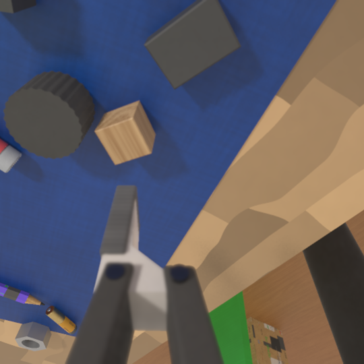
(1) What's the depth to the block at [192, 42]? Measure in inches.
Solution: 5.5
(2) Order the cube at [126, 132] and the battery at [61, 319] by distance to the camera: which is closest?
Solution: cube
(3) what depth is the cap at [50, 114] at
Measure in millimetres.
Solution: 152
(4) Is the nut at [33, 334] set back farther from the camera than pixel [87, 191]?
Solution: yes
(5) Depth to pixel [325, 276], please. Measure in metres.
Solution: 0.483
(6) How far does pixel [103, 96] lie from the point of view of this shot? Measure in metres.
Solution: 0.174
